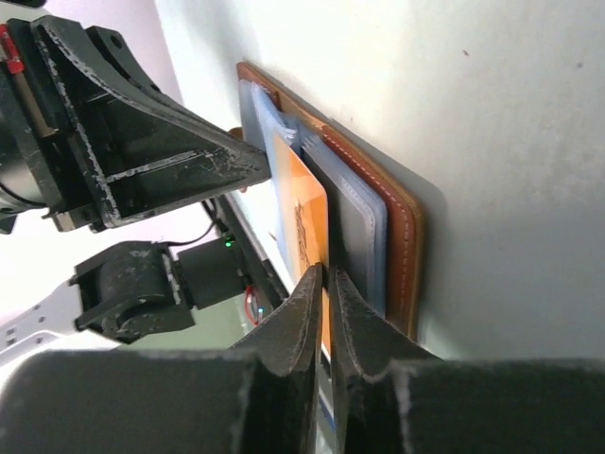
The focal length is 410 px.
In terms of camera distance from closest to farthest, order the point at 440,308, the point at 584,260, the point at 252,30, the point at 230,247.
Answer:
the point at 584,260 < the point at 440,308 < the point at 252,30 < the point at 230,247

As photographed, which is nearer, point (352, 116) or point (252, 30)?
point (352, 116)

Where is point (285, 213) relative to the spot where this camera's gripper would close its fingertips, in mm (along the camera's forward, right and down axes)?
(36, -16, -23)

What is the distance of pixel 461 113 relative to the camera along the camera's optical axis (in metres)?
0.08

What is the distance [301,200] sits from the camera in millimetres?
153

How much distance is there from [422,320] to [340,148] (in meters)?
0.06

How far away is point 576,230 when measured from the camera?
61mm

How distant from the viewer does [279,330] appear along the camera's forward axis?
0.09 m

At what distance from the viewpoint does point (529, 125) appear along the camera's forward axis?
6.3 centimetres

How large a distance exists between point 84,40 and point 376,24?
171 millimetres

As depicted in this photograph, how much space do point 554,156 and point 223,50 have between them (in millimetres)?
226

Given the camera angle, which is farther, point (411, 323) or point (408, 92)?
point (411, 323)

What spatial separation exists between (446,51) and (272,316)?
0.220 ft

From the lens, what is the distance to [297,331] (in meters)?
0.09

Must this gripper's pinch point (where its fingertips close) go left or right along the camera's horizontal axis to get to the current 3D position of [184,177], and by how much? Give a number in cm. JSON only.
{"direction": "left", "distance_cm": 6.8}

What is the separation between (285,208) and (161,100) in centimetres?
9.2

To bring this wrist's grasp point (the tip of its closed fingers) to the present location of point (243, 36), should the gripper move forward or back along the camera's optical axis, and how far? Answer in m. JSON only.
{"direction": "forward", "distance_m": 0.051}

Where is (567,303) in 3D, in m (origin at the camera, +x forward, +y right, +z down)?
(0.067, 0.046, 0.013)

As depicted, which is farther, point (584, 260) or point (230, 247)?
point (230, 247)

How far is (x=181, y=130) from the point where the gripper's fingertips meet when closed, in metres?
0.11

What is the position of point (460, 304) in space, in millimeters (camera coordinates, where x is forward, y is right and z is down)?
(98, 39, 19)

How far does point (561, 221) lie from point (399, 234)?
45mm

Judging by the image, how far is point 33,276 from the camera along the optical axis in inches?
26.47

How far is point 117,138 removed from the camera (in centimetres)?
20.9

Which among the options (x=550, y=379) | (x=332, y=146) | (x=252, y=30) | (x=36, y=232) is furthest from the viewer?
(x=36, y=232)

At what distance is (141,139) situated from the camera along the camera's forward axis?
207 mm

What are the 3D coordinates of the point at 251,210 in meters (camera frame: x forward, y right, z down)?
(0.344, -0.041, -0.014)
